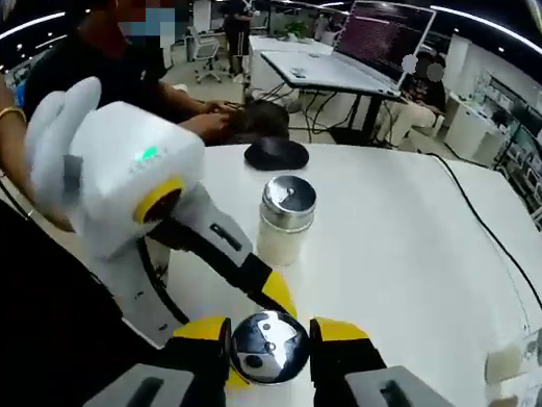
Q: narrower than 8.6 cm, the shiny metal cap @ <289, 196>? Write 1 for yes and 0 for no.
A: 1
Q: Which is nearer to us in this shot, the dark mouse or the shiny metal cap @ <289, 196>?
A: The shiny metal cap
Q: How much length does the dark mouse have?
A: 10.1 cm
